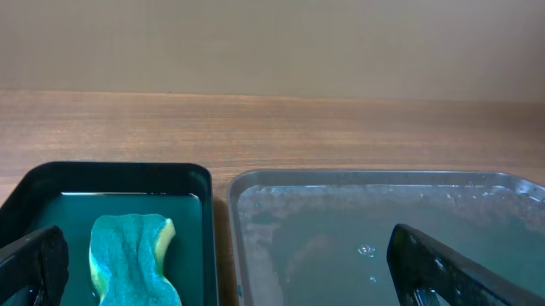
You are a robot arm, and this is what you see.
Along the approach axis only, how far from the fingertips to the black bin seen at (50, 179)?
8.2 inches
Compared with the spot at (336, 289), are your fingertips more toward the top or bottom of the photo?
top
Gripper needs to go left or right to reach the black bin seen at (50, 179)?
left
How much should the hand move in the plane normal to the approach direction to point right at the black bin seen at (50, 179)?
left: 7.4 inches and down: 4.9 inches
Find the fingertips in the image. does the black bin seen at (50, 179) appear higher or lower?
higher
